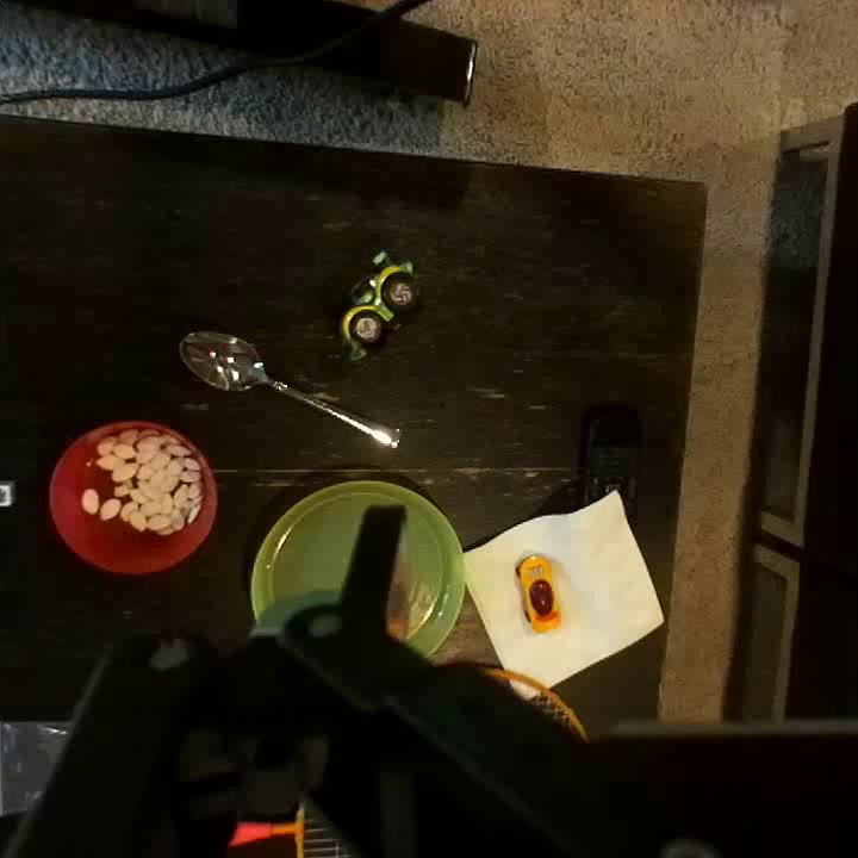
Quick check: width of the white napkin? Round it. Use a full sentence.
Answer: Width-wise, the white napkin comes in at 0.16 m.
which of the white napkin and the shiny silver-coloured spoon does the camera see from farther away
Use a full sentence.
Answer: Ranking the white napkin and the shiny silver-coloured spoon by depth, the farther comes out as the white napkin.
